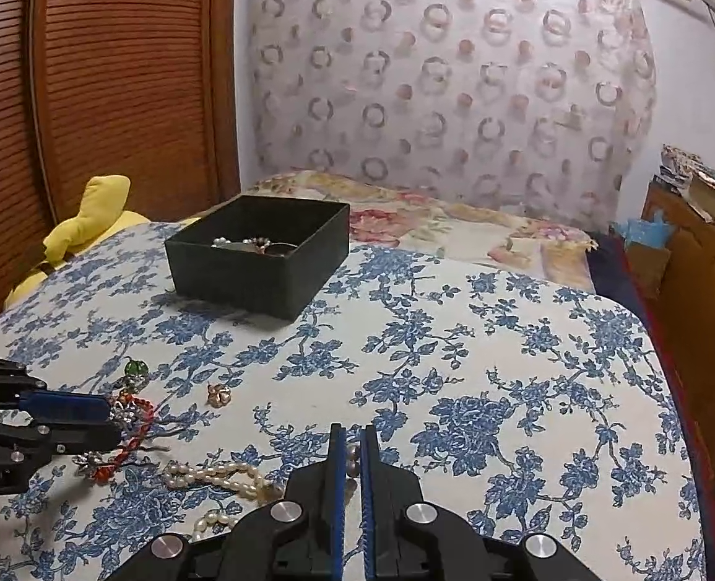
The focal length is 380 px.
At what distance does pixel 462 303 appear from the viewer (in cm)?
32.9

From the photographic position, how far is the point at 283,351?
0.884 ft

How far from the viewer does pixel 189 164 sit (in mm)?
1252

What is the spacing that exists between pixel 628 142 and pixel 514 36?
81.8 centimetres

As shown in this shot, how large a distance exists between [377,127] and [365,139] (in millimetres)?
102

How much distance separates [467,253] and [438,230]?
165mm

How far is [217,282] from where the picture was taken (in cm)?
30.6

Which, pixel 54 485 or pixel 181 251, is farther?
pixel 181 251

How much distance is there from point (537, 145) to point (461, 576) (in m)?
2.179

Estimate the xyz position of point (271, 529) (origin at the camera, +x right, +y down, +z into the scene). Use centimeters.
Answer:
(-1.8, 4.9, 6.7)

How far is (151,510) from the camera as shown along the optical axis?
0.156 metres

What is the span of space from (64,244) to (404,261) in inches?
25.42

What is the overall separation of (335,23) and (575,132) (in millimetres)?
1435

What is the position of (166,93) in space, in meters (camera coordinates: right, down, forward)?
(-0.624, -0.683, 1.040)

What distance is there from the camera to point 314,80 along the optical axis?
200.7cm

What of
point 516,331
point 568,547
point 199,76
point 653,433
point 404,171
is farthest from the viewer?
point 404,171

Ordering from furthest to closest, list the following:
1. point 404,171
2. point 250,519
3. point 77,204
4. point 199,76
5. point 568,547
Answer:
point 404,171 > point 199,76 > point 77,204 > point 568,547 > point 250,519

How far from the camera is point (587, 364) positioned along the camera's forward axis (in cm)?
26.0

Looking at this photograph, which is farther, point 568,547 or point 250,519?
point 568,547

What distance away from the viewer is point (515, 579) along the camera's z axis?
0.182 feet

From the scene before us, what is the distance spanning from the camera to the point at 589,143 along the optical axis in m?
1.678

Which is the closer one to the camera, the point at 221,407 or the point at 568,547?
the point at 568,547

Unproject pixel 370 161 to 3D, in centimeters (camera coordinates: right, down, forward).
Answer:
(7.7, -76.4, 216.5)
